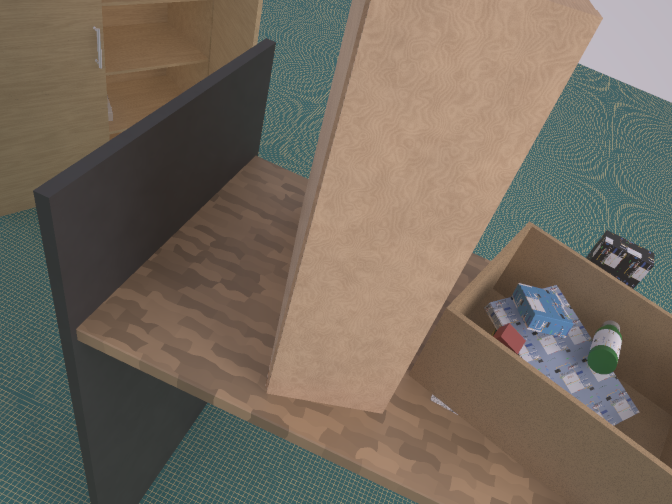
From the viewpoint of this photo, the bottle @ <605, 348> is 31.9 inches away.
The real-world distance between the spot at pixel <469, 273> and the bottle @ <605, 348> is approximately 12.7 inches.
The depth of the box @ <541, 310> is 32.4 inches.
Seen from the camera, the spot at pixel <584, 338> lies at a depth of 35.0 inches.
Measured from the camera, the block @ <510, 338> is 31.5 inches away.
